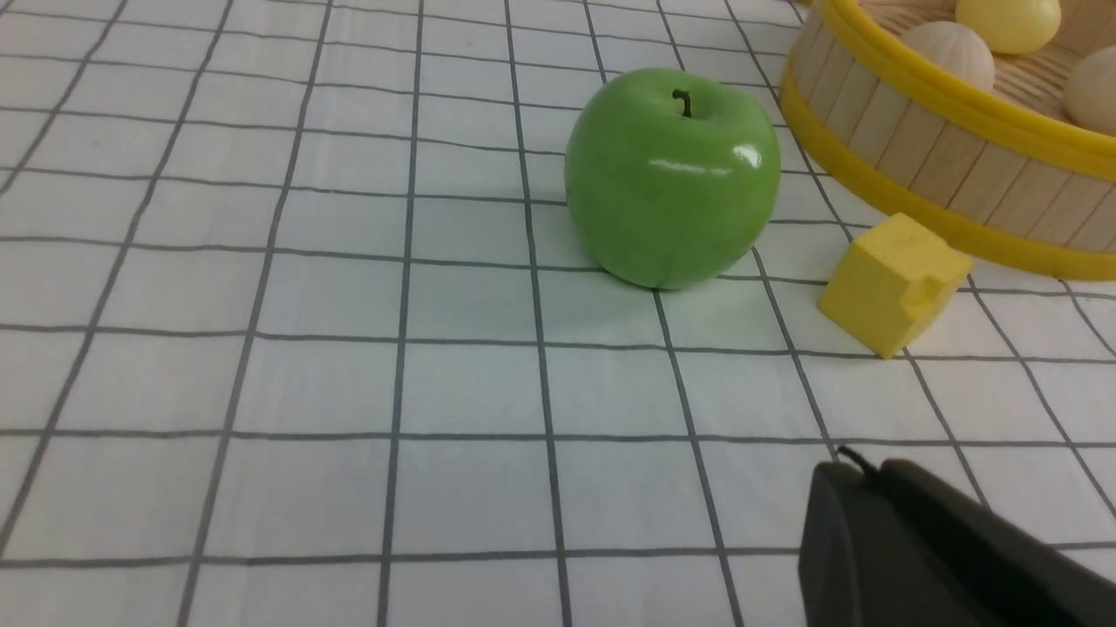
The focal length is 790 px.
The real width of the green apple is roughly 7.5 cm.
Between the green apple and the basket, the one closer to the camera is the green apple.
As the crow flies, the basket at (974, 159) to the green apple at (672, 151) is 15.5 cm.
